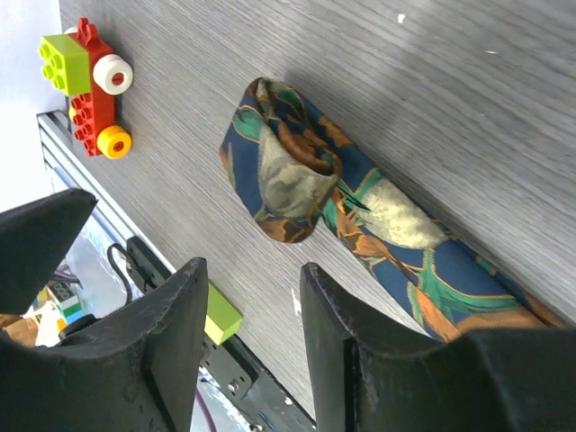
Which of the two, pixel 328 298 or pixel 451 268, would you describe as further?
pixel 451 268

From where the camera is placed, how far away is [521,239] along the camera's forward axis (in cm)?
16.1

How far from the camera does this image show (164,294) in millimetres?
103

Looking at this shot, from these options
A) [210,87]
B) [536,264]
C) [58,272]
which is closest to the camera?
[536,264]

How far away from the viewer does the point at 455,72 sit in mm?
152

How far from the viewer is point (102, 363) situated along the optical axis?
0.149 feet

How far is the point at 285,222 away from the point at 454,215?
0.245ft

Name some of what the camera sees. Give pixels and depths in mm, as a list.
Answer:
- small loose roll (287, 171): 154 mm
- small brick toy (95, 81): 286 mm

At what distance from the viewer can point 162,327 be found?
8.0cm

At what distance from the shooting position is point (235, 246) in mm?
298

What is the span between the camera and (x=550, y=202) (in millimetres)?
150

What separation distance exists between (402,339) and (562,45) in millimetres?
116

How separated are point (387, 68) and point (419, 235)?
7.3 cm

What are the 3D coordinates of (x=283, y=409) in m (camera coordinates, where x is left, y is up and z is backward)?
(0.004, -0.174, -0.348)

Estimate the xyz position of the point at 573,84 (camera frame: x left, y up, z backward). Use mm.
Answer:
(-92, 43, -132)

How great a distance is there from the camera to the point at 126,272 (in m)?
0.450

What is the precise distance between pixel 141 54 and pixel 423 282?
0.242 meters

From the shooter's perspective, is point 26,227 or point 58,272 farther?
point 58,272
